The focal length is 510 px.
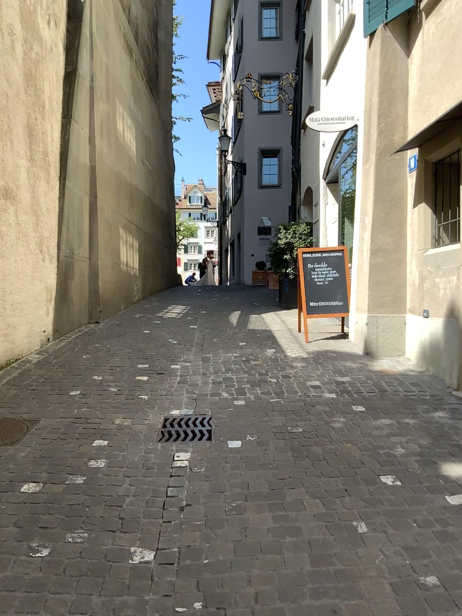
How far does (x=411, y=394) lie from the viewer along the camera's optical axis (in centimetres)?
425

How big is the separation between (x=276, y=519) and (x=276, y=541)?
0.56 ft

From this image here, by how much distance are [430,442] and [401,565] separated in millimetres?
1318

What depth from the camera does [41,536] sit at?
7.55 ft

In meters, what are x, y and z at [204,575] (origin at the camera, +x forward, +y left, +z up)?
(2.09, 0.11, -1.10)

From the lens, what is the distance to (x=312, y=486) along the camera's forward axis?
9.10ft

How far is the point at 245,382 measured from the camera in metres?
4.68

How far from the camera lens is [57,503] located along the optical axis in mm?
2584

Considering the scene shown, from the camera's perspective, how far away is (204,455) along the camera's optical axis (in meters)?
3.20

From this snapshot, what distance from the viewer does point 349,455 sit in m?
3.15

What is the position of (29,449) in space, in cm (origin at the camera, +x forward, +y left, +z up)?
(320, 127, -90)

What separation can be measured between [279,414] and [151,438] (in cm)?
100

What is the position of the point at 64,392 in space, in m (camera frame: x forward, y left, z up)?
(4.36, 1.42, -0.73)

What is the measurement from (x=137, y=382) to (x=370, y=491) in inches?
100

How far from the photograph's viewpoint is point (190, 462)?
122 inches

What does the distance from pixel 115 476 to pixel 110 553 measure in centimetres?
69

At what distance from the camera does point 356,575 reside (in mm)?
2066
